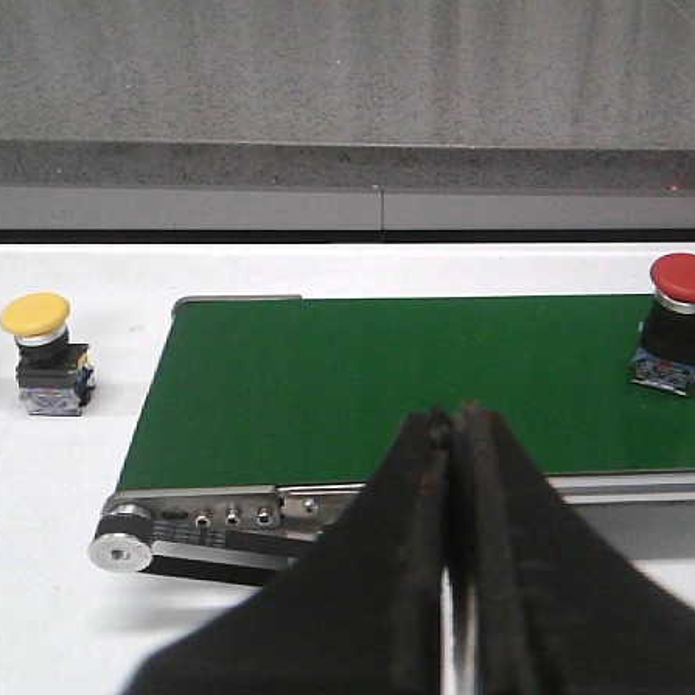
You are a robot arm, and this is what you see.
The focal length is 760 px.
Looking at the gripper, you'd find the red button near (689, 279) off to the right in this shot.
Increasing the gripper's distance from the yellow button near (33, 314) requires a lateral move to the right.
